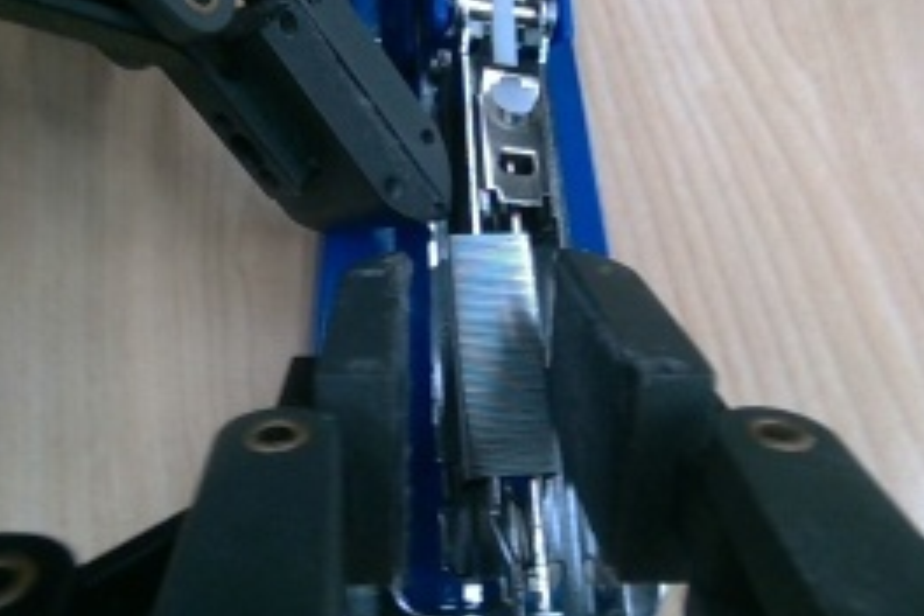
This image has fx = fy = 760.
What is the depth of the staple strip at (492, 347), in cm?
9.8
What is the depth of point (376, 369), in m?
0.070
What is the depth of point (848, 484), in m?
0.060
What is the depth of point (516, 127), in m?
0.124
